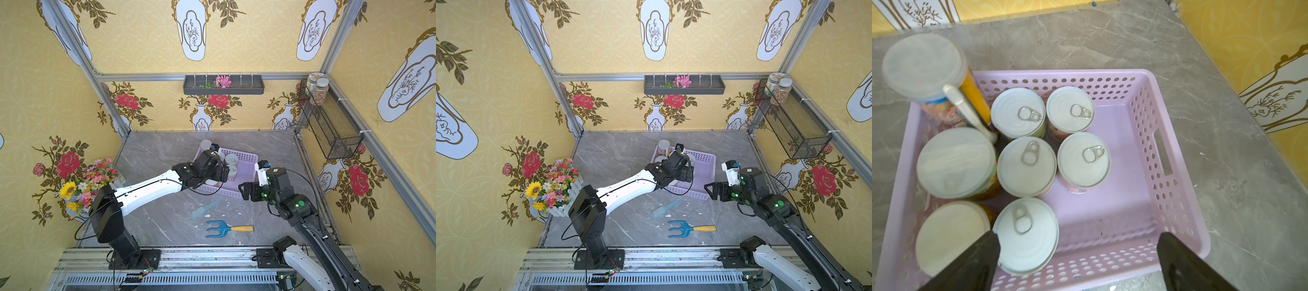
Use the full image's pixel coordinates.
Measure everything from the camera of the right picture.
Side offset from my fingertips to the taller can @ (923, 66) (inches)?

left by 5.3 inches

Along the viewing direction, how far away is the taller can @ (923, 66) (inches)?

about 5.9 inches

